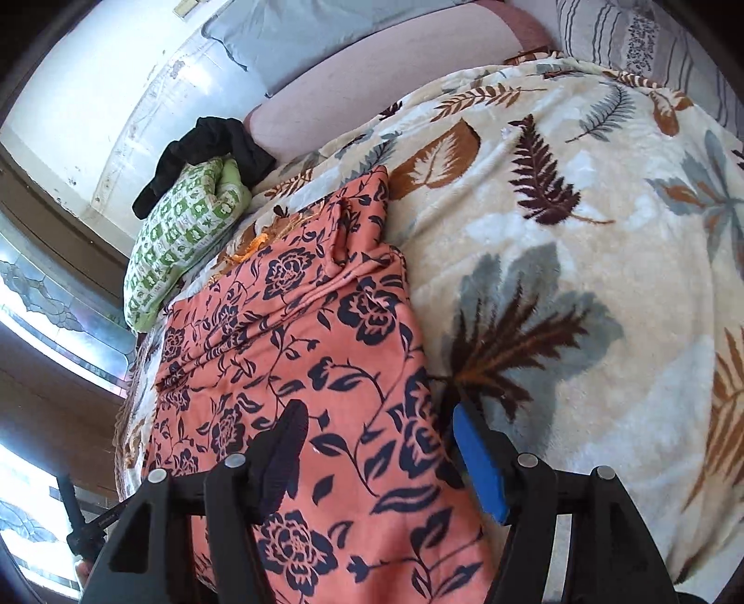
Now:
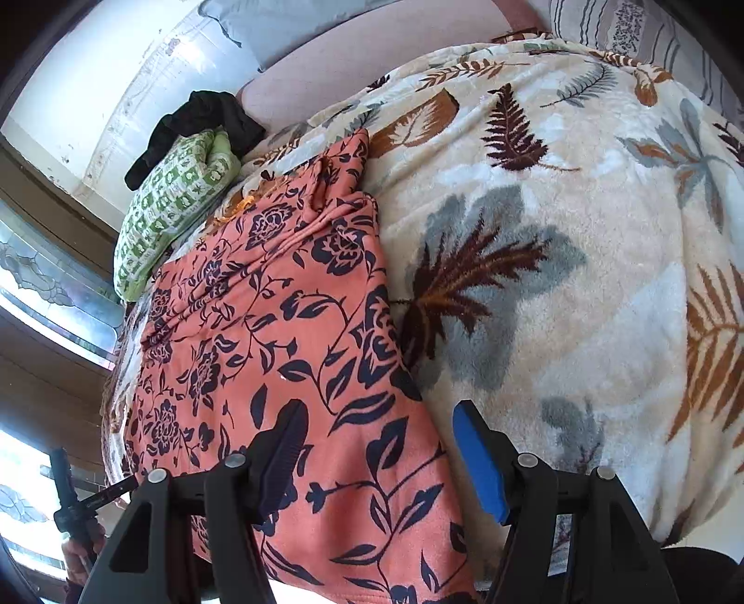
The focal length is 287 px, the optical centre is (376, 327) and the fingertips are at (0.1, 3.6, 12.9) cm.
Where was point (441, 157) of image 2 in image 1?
[468, 203]
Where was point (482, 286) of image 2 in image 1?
[523, 368]
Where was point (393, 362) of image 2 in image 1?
[437, 455]
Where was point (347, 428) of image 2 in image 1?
[391, 514]
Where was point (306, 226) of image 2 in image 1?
[329, 281]
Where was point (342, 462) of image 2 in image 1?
[387, 544]
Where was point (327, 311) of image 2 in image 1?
[360, 386]
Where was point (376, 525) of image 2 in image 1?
[417, 591]
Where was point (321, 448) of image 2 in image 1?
[362, 525]
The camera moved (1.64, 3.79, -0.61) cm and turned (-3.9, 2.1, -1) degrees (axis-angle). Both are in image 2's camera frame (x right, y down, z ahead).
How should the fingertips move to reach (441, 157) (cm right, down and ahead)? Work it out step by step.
Match in image 1: (468, 203)
Lens distortion: too large to triangulate
Depth ≈ 24.6 cm
Right of the camera ≈ 6.4 cm
Down from the camera ≈ -17.1 cm
Offset = (right, down, depth) - fingertips = (6.4, -17.1, 24.6) - (0.1, 3.6, 12.9) = (6.3, -20.7, 11.7) cm
Between the fingers? no
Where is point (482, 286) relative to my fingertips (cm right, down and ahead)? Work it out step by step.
Match in image 1: (523, 368)
Lens distortion: too large to triangulate
Depth ≈ 16.1 cm
Right of the camera ≈ 6.3 cm
Down from the camera ≈ -2.4 cm
Offset = (right, down, depth) - fingertips = (6.3, -2.4, 16.1) - (0.1, 3.6, 12.9) = (6.2, -6.0, 3.2) cm
Between the fingers? no
